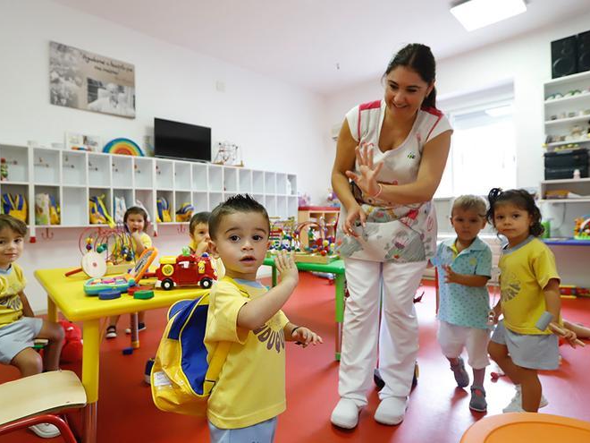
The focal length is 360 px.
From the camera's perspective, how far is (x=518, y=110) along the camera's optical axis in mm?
5057

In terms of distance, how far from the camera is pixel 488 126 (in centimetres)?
574

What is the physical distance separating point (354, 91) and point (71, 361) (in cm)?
627

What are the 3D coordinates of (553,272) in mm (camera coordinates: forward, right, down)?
(1426, 1015, 200)

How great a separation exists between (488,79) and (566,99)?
1.13m

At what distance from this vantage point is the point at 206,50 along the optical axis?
531 centimetres

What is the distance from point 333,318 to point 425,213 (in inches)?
86.8

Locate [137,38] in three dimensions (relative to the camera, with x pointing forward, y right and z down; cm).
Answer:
(466, -206, -237)

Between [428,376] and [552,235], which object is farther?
[552,235]

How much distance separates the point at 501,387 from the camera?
80.5 inches

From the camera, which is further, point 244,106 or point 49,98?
point 244,106

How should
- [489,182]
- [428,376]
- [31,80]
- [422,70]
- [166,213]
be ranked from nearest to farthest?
1. [422,70]
2. [428,376]
3. [31,80]
4. [166,213]
5. [489,182]

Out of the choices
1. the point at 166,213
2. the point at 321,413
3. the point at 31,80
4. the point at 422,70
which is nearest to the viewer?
the point at 422,70

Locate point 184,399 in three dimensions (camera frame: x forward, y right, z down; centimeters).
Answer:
(92, -29, 46)

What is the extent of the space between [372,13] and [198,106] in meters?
2.69

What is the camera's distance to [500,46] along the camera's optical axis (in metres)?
5.22

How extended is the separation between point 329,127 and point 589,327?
5.49 metres

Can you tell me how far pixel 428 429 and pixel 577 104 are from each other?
486 centimetres

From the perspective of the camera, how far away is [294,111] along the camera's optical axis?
6848 millimetres

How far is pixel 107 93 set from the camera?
4.38 meters

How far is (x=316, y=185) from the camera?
7373 mm

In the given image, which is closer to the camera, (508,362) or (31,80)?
(508,362)

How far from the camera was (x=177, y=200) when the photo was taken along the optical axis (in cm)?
499
